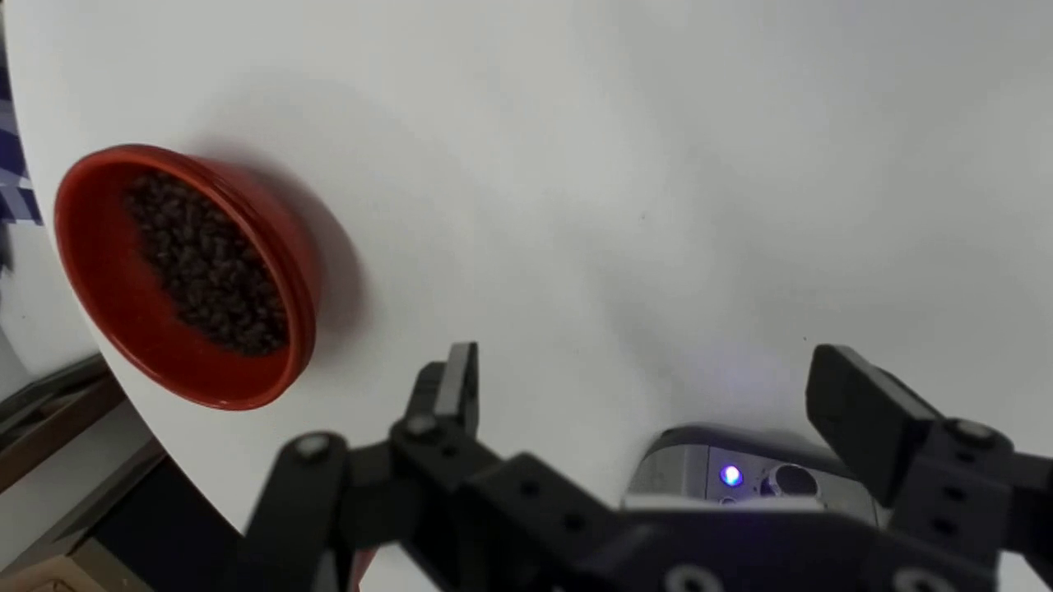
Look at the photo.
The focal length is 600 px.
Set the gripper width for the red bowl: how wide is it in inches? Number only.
6.5
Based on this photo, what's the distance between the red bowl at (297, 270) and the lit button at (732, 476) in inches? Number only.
10.3
